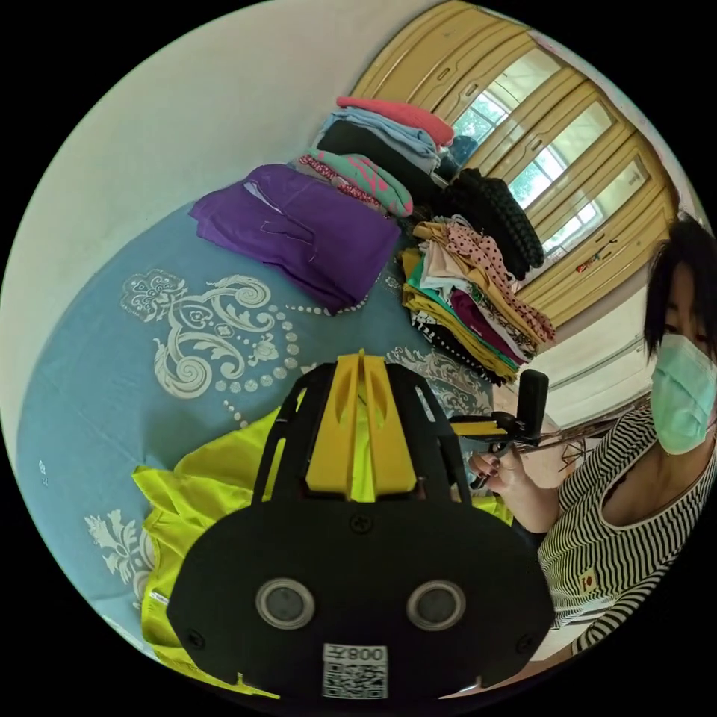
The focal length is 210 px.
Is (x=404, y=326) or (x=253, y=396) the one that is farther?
(x=404, y=326)

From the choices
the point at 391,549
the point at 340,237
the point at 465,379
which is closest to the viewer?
the point at 391,549

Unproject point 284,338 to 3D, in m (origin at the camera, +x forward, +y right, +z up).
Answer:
(0.345, -0.130, 0.044)

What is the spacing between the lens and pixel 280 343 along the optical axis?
33.8cm

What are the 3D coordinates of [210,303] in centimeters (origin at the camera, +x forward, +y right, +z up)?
(30.2, -26.3, 10.6)

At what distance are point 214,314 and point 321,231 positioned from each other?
0.917 ft

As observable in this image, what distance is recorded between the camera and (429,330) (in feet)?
1.568

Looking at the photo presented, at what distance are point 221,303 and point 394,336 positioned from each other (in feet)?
1.171

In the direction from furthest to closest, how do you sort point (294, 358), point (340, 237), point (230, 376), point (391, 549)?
point (340, 237)
point (294, 358)
point (230, 376)
point (391, 549)

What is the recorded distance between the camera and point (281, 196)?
400 mm

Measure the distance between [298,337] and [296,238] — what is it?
206mm

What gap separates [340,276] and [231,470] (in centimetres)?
37.3

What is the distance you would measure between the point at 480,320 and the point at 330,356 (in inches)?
13.96

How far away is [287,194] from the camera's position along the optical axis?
0.408 metres

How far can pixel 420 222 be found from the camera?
0.550 metres

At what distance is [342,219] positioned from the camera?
42.9 cm

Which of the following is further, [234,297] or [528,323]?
[528,323]

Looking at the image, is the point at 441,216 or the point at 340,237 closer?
the point at 340,237

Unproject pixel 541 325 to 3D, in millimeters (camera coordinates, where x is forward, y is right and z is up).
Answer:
(441, 494, 107)

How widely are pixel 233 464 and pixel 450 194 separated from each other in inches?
36.29

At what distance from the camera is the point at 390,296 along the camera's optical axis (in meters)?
0.516

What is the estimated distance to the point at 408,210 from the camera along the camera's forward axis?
0.540m

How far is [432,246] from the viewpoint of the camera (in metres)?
0.462
